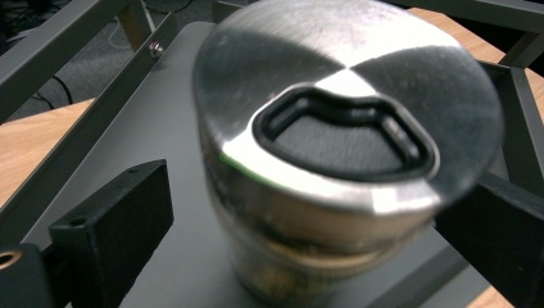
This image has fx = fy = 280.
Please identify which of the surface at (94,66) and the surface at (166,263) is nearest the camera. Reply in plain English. I'd say the surface at (166,263).
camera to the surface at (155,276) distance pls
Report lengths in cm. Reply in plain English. I'd say 21.9 cm.
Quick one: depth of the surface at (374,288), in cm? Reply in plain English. 23.3 cm or so.
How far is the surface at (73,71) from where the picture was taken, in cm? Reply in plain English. About 201.2 cm from the camera.
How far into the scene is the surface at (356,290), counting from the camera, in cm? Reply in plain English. Looks like 23.1 cm.
